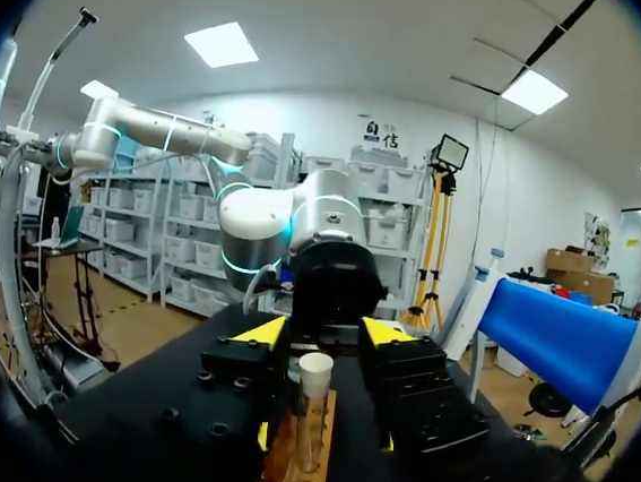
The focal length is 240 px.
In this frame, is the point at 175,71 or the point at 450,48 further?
the point at 175,71

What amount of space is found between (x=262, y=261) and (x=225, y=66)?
2.637 meters

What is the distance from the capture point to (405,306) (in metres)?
1.791

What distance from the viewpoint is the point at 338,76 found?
2038 mm

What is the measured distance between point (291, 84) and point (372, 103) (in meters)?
0.956

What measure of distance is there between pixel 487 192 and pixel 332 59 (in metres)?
2.169

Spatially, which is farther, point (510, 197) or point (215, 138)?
point (510, 197)

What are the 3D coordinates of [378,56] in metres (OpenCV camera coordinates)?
(0.505, -1.642, 1.607)

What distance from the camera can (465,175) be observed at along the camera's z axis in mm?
2189

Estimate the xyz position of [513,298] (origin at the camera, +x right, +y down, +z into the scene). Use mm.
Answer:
(210, 65, 191)

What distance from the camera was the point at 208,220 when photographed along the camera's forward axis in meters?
2.038

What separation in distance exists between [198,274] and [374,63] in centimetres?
276.9

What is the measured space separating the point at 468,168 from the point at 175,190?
3284 millimetres

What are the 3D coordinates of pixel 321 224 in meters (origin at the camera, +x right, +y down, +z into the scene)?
(0.001, -0.018, 0.261)

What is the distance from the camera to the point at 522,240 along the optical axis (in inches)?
83.63

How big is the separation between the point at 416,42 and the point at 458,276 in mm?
2292

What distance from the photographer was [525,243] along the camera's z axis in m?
2.121

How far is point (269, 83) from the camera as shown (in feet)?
7.473

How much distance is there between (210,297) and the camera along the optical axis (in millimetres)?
1954

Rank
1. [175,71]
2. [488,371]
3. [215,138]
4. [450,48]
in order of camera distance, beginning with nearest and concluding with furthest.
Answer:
[215,138] → [450,48] → [488,371] → [175,71]

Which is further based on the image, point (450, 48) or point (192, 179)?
point (192, 179)

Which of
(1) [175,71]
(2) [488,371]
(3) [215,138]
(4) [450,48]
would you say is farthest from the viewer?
(1) [175,71]

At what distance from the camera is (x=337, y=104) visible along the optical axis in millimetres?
2329
